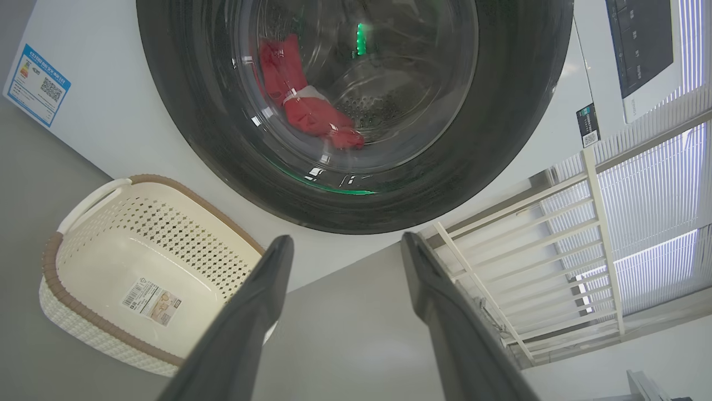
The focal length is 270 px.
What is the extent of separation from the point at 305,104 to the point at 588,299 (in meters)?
2.44

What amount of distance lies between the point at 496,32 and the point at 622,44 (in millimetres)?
149

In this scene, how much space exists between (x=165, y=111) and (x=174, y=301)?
12.73 inches

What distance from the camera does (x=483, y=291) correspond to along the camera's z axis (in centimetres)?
189.1

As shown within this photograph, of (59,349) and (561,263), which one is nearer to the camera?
(59,349)

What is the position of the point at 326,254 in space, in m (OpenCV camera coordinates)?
(-0.058, 0.079, 0.532)

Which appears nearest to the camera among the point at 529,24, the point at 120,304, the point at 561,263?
the point at 529,24

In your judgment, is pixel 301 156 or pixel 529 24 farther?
pixel 301 156

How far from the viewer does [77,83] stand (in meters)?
0.37

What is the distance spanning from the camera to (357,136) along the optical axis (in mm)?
463

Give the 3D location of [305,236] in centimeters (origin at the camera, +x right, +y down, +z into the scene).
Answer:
(-9.5, 4.1, 51.3)

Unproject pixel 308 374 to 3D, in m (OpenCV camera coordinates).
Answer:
(-0.121, 0.403, 0.681)

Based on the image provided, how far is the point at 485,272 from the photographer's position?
1.80 meters

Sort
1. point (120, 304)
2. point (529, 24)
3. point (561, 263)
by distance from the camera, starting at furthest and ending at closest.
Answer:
point (561, 263), point (120, 304), point (529, 24)

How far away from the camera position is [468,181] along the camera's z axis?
0.40 m

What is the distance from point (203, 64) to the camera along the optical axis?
0.35 m

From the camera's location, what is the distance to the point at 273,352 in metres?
0.62

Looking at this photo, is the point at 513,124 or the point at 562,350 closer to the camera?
the point at 513,124

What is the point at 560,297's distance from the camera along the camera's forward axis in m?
1.92

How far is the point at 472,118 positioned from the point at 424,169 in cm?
9.7

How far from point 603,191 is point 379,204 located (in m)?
1.66

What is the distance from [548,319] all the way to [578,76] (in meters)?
2.33

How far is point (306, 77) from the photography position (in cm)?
44.6
